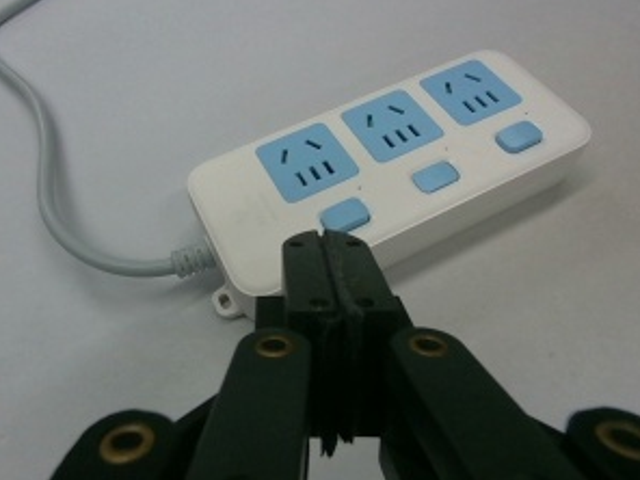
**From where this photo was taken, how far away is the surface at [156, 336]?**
Close to 191 millimeters.

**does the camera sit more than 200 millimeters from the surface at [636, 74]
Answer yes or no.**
yes

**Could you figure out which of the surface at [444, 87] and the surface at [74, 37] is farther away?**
The surface at [74, 37].

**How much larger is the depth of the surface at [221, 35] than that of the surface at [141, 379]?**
Depth difference is 112 millimeters.

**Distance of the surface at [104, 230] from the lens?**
217 millimeters.

